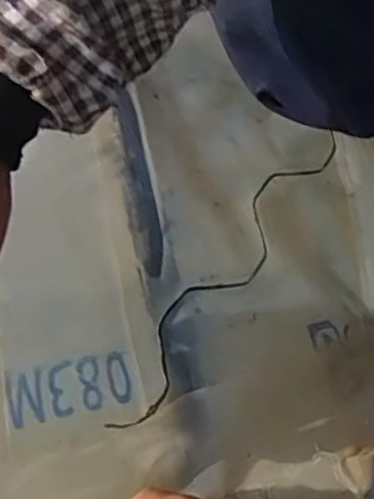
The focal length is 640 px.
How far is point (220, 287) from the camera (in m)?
0.434
